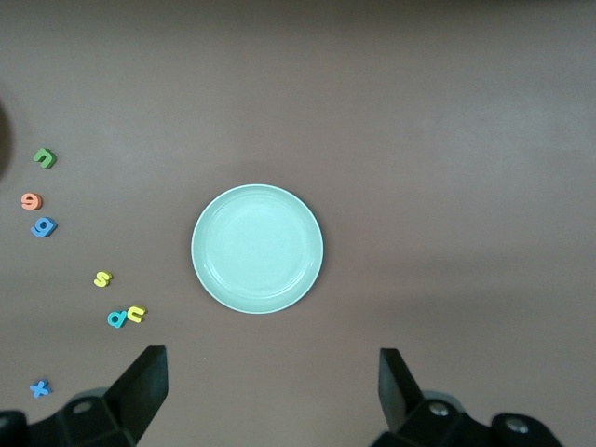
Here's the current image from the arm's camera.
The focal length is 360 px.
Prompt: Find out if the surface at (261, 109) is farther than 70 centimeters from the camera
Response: no

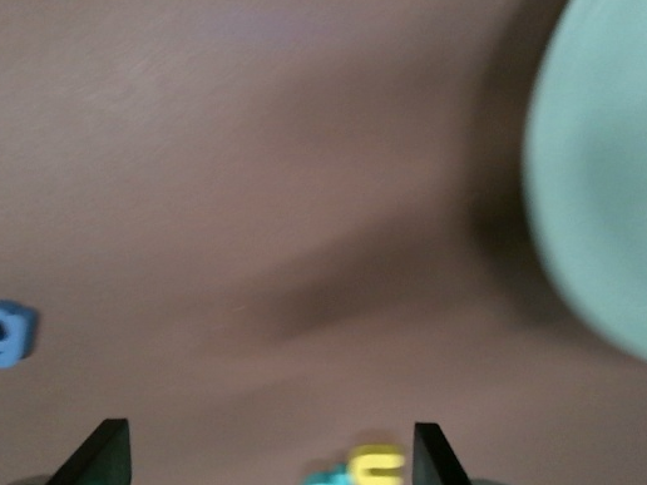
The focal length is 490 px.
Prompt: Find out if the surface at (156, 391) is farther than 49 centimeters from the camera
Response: no

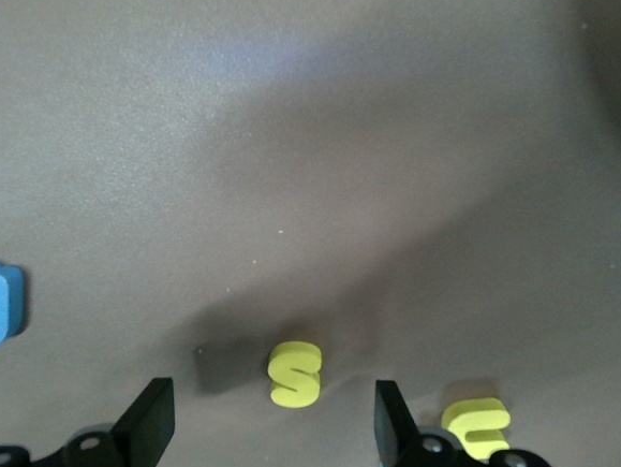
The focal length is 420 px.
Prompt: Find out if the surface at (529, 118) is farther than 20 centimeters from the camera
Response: no

